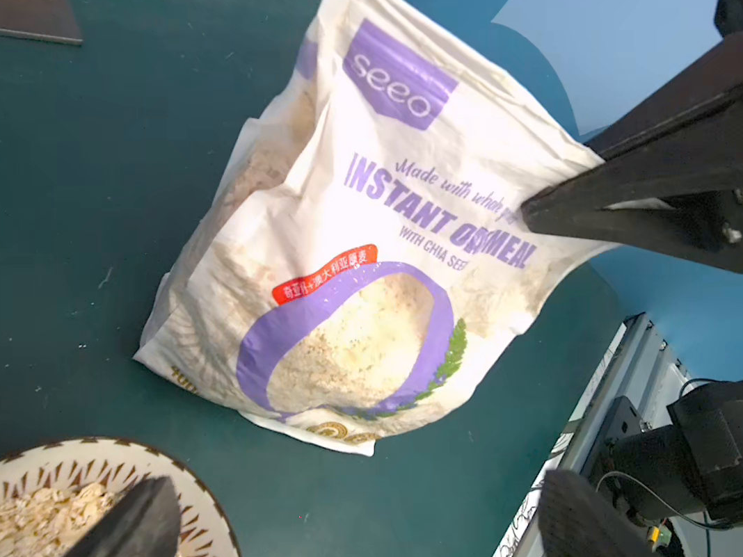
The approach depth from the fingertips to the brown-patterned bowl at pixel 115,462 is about 5 cm.
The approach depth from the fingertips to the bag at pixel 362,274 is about 7 cm.
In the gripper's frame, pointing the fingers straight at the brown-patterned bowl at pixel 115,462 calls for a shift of 9 cm left and 6 cm down.
